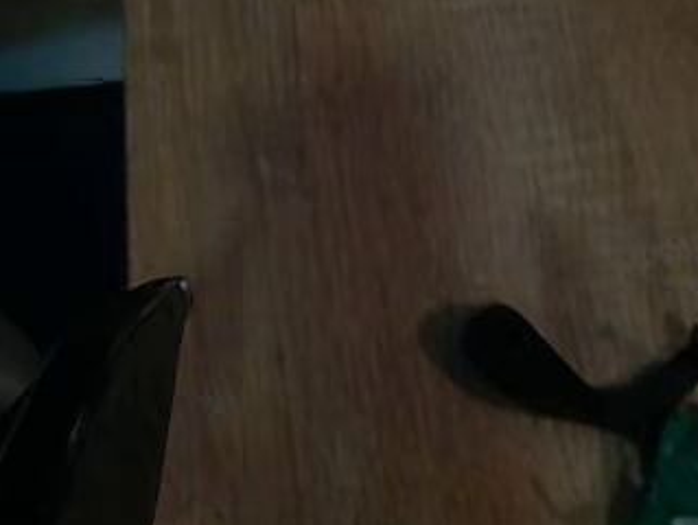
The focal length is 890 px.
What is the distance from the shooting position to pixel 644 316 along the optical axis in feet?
0.695

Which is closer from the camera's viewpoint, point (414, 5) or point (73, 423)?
point (73, 423)

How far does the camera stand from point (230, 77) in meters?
0.230

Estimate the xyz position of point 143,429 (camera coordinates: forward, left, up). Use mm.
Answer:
(94, 21, -17)

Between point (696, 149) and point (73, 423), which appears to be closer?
point (73, 423)

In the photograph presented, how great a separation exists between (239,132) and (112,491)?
0.492 ft

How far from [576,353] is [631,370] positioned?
0.51 inches

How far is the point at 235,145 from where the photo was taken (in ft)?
0.731

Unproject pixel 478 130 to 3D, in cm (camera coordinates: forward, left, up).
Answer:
(22.9, -3.3, 3.5)

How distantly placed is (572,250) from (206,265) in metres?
0.088

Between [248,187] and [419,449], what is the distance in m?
0.074

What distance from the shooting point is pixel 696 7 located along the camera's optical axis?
24.9 centimetres

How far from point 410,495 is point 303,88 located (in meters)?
0.105

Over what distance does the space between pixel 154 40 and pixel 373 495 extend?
5.01 inches

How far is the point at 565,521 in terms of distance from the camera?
19.3 cm

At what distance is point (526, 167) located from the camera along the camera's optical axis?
0.226 metres

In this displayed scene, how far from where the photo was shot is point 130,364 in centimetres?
8.9

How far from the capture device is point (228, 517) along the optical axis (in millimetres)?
189

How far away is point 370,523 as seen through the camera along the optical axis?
190 mm

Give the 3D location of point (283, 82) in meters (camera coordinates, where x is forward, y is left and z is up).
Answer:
(0.231, 0.017, 0.048)

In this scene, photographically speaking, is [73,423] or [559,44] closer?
[73,423]
